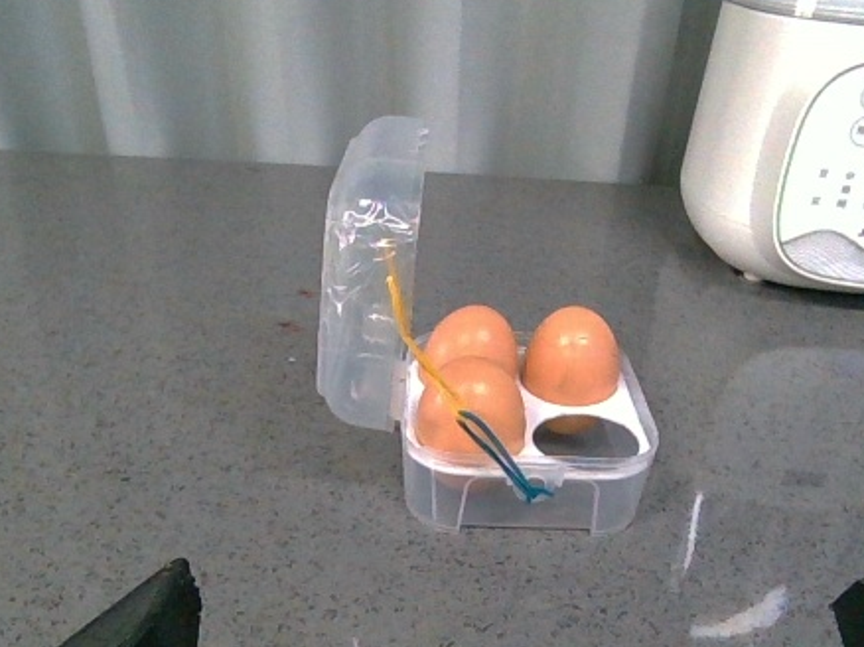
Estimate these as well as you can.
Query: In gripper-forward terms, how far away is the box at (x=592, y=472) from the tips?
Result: 16.4 cm.
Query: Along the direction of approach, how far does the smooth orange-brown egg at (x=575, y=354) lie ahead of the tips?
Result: 21.6 cm.
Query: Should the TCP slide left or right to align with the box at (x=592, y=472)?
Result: Right.
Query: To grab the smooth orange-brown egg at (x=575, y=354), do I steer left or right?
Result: Right.
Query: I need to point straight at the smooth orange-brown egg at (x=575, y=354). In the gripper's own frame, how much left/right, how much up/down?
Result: Right: 4.3 cm and down: 6.7 cm.
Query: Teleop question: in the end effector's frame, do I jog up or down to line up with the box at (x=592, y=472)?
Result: Down.
